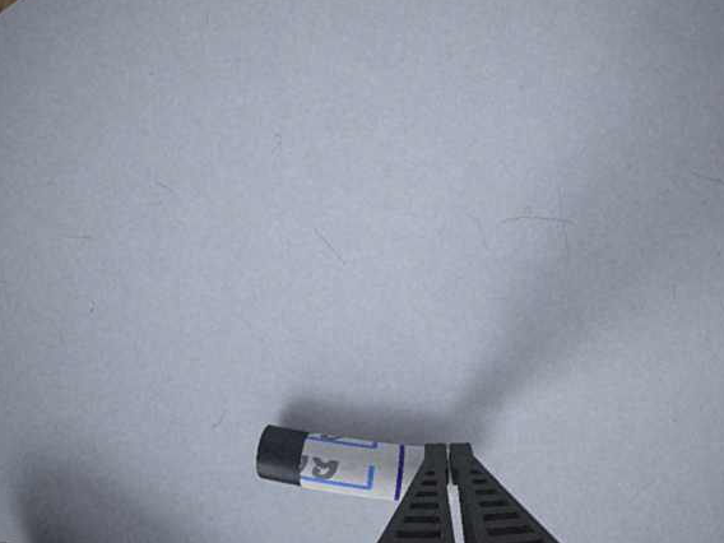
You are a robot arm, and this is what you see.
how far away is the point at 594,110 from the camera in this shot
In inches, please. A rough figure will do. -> The depth is 5 in.
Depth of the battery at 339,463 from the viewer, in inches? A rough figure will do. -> 5 in or so.
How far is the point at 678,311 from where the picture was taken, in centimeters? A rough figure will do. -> That's 13 cm.
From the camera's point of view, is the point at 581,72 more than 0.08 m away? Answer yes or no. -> yes
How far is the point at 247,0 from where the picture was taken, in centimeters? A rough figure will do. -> 14 cm from the camera.
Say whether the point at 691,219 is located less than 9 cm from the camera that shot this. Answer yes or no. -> no
